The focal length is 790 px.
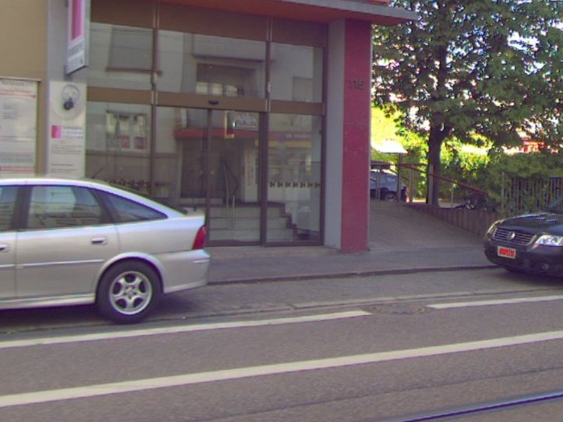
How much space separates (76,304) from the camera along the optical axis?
28.8 feet

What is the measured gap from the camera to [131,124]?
2300 centimetres

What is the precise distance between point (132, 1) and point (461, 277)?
6424 millimetres

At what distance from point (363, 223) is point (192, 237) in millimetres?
5694

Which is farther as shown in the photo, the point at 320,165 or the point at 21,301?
the point at 320,165

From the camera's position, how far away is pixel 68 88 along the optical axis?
11.4 metres

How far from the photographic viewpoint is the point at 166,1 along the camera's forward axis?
12549mm

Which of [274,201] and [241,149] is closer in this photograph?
[274,201]

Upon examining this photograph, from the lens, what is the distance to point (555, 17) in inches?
673

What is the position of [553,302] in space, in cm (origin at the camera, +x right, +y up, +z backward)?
(326, -106, -927)

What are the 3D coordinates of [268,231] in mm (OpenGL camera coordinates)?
(-228, -369, -15007)

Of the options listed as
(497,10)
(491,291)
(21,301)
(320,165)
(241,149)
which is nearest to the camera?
(21,301)

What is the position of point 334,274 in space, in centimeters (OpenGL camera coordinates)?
(76, -86, -1124)

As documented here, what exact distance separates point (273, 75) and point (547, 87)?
18.7 feet

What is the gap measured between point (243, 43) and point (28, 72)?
4804mm

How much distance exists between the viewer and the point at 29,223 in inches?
361

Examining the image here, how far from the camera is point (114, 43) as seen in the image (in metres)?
15.4

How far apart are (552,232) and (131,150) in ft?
48.9

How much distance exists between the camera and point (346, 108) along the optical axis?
13487 mm

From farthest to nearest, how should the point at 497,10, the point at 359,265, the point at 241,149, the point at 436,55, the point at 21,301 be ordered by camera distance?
the point at 436,55 → the point at 241,149 → the point at 497,10 → the point at 359,265 → the point at 21,301

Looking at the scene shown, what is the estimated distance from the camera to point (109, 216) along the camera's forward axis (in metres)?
8.16

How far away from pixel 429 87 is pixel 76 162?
829 cm
